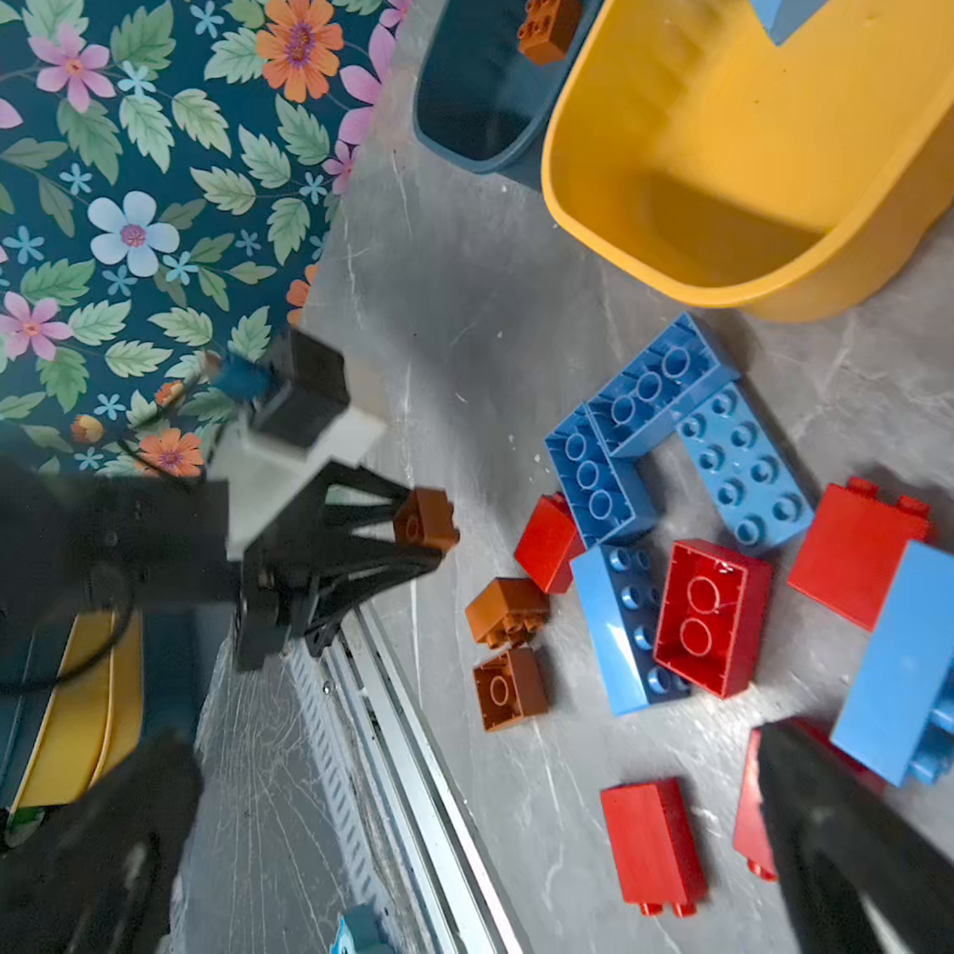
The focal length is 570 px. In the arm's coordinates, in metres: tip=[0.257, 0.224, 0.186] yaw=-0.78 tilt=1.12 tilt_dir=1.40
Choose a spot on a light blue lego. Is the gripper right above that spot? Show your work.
Light blue lego: pixel (934, 651)
Spot straight below the gripper: (844, 714)
Gap right in the picture ≈ 0.036 m
Gap up in the picture ≈ 0.017 m
Picture right, in the arm's axes = (cos(yaw), sin(yaw)) = (cos(-0.78), sin(-0.78)) = (0.711, -0.703)
Picture up, in the arm's axes = (-sin(yaw), cos(yaw)) = (0.703, 0.711)
Move = gap right · picture right + gap up · picture up = 0.036 · (0.711, -0.703) + 0.017 · (0.703, 0.711) = (0.038, -0.013) m
Goal = tip + move = (0.257, 0.224) + (0.038, -0.013) = (0.295, 0.211) m
Distance to move = √(0.038² + (-0.013)²) = 0.040 m
Lined up (within 0.02 m)? 0.040 ≥ 0.02, so no
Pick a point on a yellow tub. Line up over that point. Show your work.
Yellow tub: pixel (753, 171)
Spot straight below the gripper: (844, 714)
Gap right in the picture ≈ 0.011 m, ignoring height (the point only appears left of the landing spot because of the viewpoint)
Gap up in the picture ≈ 0.209 m
Picture right, in the arm's axes = (cos(yaw), sin(yaw)) = (cos(-0.78), sin(-0.78)) = (0.711, -0.703)
Picture up, in the arm's axes = (-sin(yaw), cos(yaw)) = (0.703, 0.711)
Move = gap right · picture right + gap up · picture up = 0.011 · (0.711, -0.703) + 0.209 · (0.703, 0.711) = (0.155, 0.141) m
Goal = tip + move = (0.257, 0.224) + (0.155, 0.141) = (0.412, 0.365) m
Distance to move = √(0.155² + 0.141²) = 0.210 m
Lined up to begin with (within 0.02 m)? 0.210 ≥ 0.02, so no
